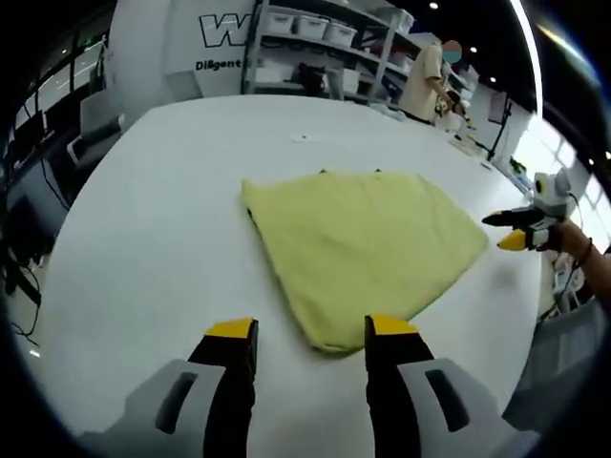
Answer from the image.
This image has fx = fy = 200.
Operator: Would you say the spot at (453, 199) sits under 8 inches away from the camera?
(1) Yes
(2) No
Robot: (2) No
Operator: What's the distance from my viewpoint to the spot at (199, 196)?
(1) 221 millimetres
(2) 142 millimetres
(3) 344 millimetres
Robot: (1) 221 millimetres
